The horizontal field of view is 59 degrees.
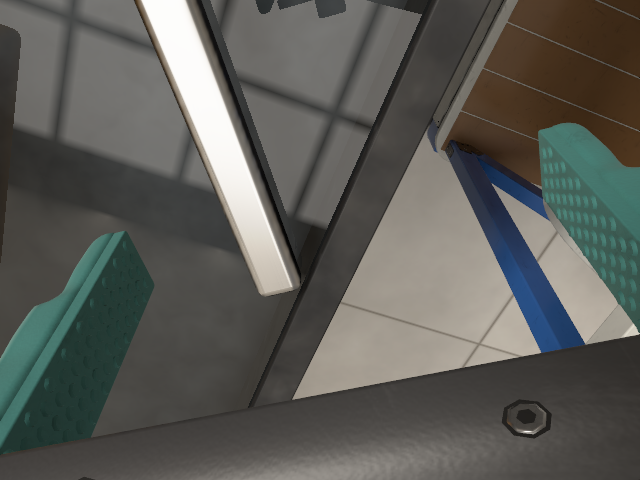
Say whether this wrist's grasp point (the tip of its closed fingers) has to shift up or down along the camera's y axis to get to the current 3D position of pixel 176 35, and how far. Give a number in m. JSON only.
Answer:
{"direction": "up", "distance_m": 0.109}

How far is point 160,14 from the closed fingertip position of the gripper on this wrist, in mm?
219

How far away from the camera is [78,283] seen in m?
0.135

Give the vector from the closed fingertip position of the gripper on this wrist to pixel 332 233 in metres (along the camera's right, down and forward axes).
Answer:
(0.006, 0.003, 0.249)

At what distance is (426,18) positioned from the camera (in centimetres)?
32.8

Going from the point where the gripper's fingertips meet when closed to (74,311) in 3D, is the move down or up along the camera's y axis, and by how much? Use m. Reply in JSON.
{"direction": "down", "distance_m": 0.023}

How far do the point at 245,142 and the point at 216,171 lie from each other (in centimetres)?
2.7

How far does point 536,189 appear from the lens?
1043 mm

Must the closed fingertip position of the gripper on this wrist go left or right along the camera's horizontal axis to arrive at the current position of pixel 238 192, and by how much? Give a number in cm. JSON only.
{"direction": "left", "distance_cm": 5.7}

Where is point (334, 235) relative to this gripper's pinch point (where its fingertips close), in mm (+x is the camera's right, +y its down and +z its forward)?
(8, 4, 250)

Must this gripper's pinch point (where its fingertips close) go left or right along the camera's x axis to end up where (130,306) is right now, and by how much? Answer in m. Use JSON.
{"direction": "left", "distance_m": 0.052}

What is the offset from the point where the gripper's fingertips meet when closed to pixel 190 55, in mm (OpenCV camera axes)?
(-78, -99, 172)

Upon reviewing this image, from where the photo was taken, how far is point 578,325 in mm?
1564

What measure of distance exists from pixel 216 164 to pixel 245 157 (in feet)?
0.064

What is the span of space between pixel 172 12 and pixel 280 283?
193 millimetres

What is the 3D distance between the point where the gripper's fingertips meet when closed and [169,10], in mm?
217

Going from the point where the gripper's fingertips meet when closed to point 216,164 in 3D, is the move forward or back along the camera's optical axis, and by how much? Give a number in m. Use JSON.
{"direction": "forward", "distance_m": 0.208}

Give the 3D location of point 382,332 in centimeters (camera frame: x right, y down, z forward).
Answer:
(17.6, 26.0, 157.8)

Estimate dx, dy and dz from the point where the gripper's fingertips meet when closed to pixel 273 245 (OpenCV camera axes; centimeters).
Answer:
(-3.5, 1.1, 24.0)

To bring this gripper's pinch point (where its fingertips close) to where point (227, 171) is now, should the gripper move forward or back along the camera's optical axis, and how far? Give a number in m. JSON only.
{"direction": "forward", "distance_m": 0.210}
